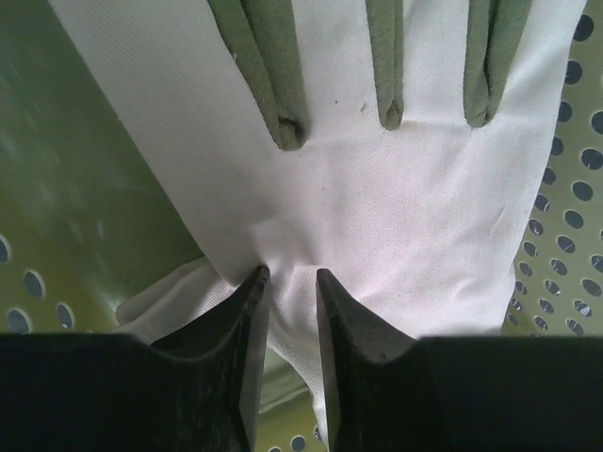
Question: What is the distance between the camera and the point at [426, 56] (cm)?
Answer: Its depth is about 10.6cm.

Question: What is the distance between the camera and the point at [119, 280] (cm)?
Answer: Its depth is about 13.5cm.

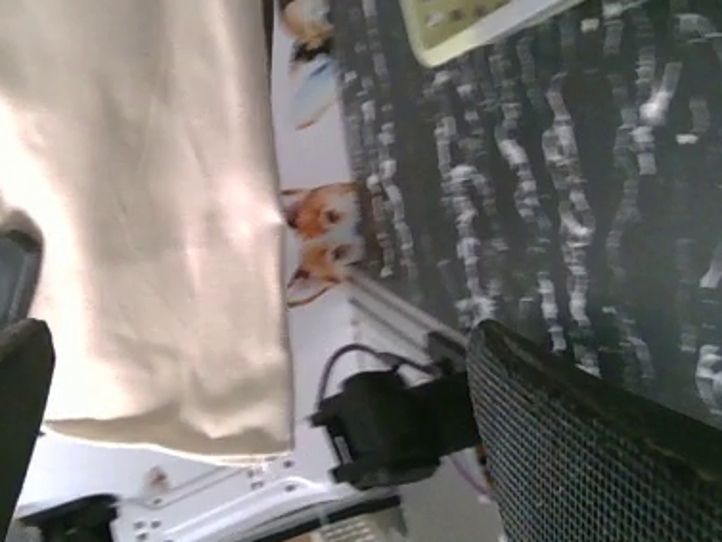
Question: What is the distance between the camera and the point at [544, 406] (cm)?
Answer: Its depth is about 11.3cm.

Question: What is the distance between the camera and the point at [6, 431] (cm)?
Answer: Its depth is about 11.7cm.

